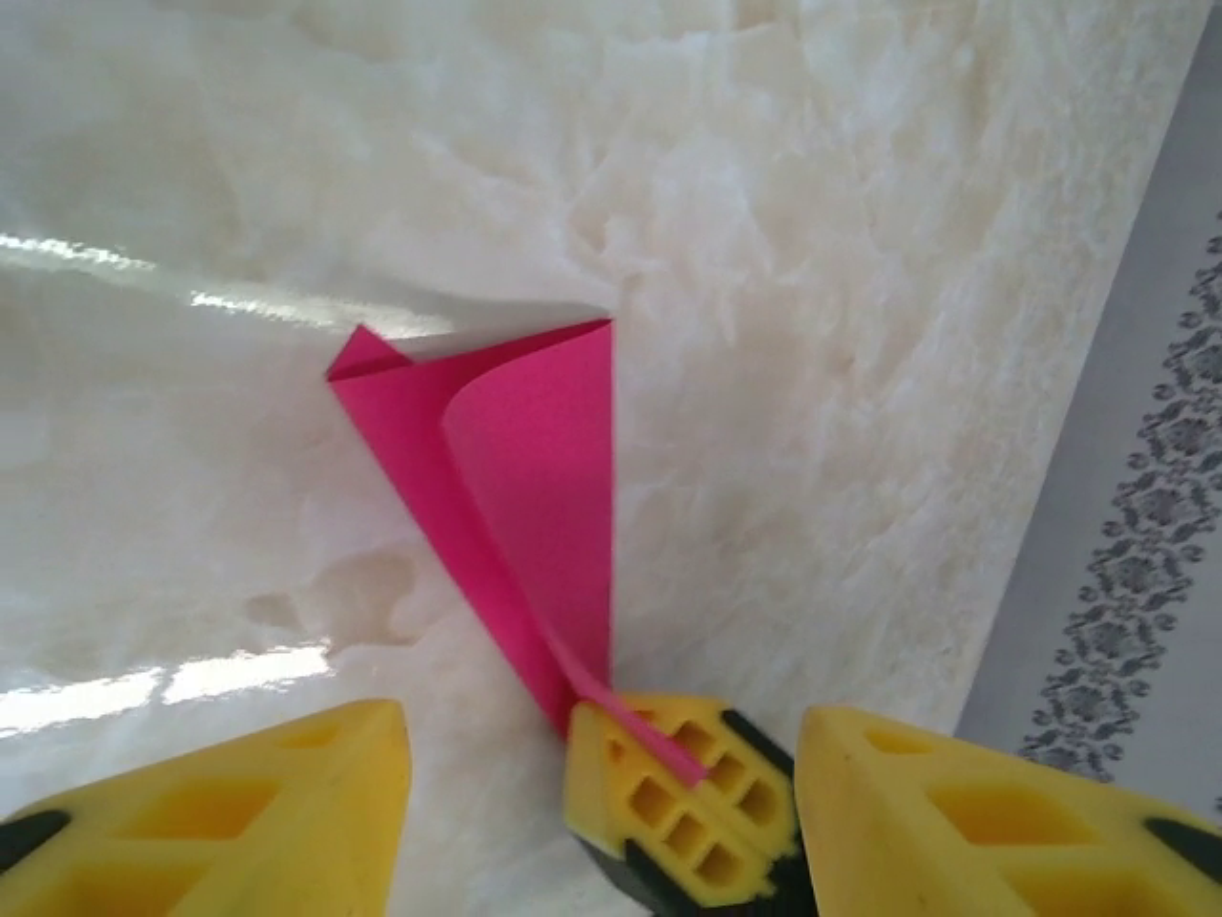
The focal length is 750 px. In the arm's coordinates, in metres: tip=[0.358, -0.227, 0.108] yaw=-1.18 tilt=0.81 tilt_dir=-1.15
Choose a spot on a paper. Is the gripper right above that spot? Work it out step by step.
Paper: at (526, 461)
Spot straight below the gripper: (274, 501)
Gap right in the image ≈ 0.063 m
Gap up in the image ≈ -0.010 m (measured in the arm's xy plane; from this camera angle, the point appears above the landing spot)
Image right, in the arm's axes = (cos(yaw), sin(yaw)) = (cos(-1.18), sin(-1.18)) = (0.381, -0.925)
Image up, in the arm's axes = (-sin(yaw), cos(yaw)) = (0.925, 0.381)
Move = gap right × image right + gap up × image up = 0.063 × (0.381, -0.925) + (-0.010) × (0.925, 0.381) = (0.015, -0.062) m
Goal = tip + move = (0.358, -0.227) + (0.015, -0.062) = (0.373, -0.289) m
Length of the move = √(0.015² + (-0.062)²) = 0.064 m
Lined up (within 0.02 m)? 0.064 ≥ 0.02, so no
